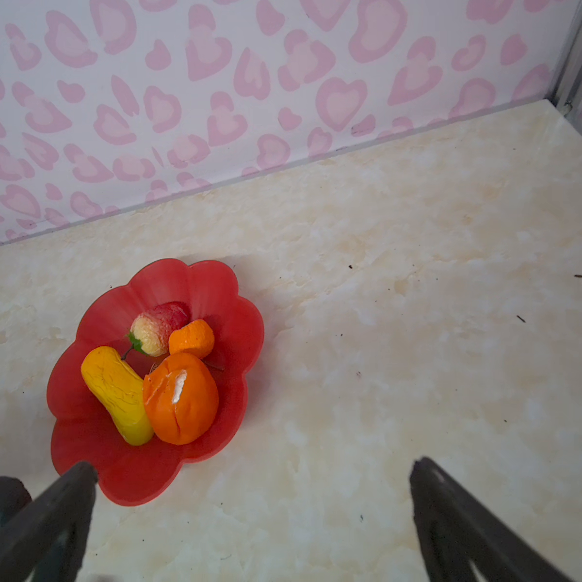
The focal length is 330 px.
(1) Would the gripper need to open less wide for the small orange at 180,389 than for the fruit bowl at 137,471?
Solution: yes
(2) Suppose the fruit bowl at 137,471 gets the label 'smaller item' and the small orange at 180,389 gets 'larger item'. Is that labeling mistaken?
Solution: yes
(3) If I add a logo on one half, which half makes it overlap the fruit bowl at 137,471, right or left?
Solution: left
